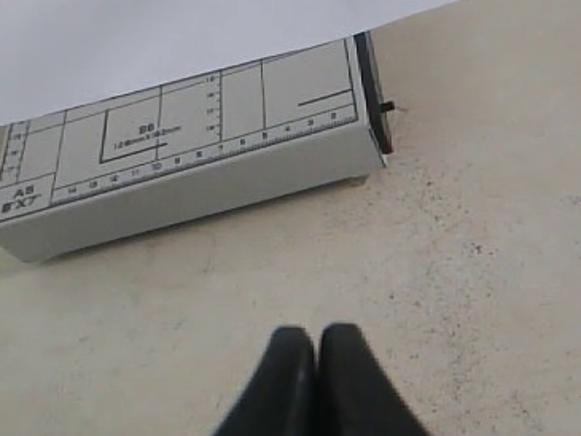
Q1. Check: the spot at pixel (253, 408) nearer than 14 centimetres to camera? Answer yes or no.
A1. yes

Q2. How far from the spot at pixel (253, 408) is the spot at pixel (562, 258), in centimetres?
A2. about 22.7 centimetres

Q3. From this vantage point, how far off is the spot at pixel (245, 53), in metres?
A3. about 0.360 metres

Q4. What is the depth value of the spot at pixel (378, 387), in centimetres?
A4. about 9.7 centimetres

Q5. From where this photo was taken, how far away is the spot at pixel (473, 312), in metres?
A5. about 0.293 metres

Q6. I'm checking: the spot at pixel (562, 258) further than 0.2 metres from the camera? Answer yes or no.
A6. yes

